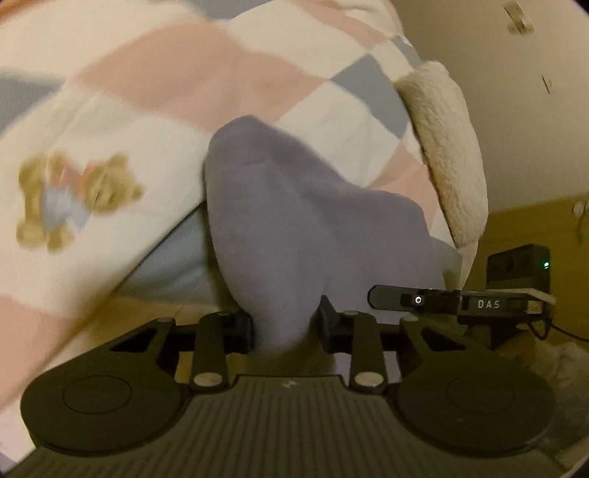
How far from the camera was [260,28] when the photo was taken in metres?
0.22

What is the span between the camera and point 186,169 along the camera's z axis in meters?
0.15

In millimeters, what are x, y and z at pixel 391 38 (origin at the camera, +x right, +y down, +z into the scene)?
(203, -390, 413)

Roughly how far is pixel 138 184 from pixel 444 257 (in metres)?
0.35

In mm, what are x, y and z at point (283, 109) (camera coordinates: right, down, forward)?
(-5, -107, 217)

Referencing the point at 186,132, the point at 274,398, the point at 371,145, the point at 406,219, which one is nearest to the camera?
the point at 274,398

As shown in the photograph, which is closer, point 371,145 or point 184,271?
point 184,271

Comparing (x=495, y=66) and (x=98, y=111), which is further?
(x=495, y=66)

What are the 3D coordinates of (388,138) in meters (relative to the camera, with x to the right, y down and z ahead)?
(0.122, -0.120, 0.311)

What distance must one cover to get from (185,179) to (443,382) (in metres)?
0.15

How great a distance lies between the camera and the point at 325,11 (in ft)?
0.96

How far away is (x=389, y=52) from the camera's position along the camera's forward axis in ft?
1.25

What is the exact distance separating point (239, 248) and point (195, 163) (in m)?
0.07

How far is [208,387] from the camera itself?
5.8 cm

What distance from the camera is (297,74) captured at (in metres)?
0.23

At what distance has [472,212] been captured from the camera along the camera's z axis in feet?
1.13

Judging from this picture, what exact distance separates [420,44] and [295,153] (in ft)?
4.93

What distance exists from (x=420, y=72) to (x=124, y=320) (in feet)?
1.50

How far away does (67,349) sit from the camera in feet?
0.31

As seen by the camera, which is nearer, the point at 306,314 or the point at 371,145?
the point at 306,314

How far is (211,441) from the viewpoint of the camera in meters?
0.04

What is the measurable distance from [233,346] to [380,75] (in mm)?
382

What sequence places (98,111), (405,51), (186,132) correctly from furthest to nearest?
(405,51)
(186,132)
(98,111)
